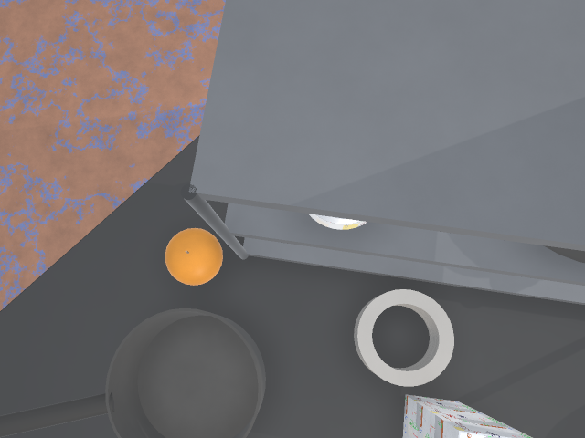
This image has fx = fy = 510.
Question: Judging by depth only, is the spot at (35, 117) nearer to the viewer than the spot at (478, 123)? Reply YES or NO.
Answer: NO

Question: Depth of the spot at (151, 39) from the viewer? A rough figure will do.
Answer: 1578 millimeters

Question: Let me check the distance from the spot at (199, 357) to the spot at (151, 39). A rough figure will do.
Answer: 1242 millimeters

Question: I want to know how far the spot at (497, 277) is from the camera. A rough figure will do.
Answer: 633 millimeters

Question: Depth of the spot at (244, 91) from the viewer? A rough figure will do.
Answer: 370 millimeters

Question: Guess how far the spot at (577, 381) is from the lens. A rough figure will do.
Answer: 622 millimeters

